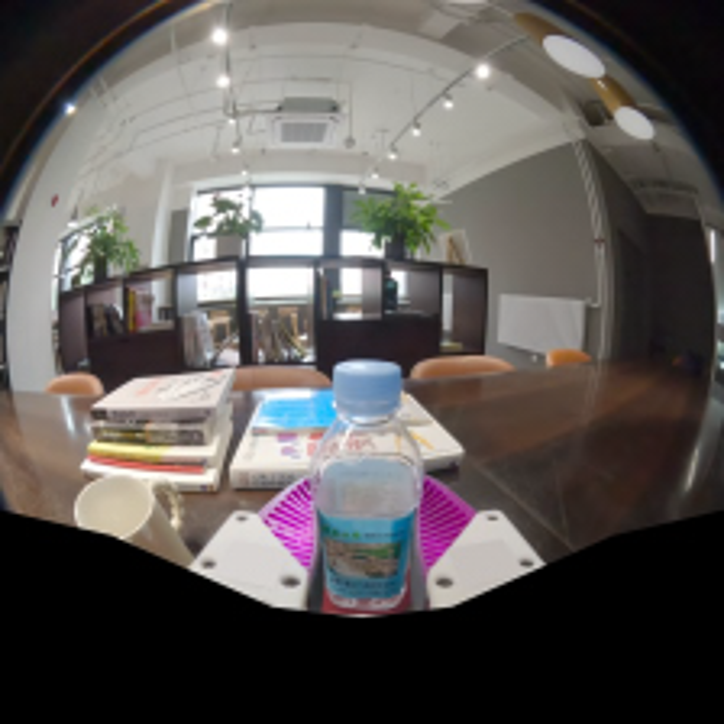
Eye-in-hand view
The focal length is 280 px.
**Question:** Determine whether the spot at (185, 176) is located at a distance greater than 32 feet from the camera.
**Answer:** no

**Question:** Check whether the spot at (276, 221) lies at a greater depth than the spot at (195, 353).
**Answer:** yes

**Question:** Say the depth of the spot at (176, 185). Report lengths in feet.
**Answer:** 13.2 feet

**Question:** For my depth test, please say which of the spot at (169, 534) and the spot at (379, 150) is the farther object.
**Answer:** the spot at (379, 150)

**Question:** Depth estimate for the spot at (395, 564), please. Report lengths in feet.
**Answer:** 0.4 feet

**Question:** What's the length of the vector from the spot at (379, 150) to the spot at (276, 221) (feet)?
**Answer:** 8.6 feet

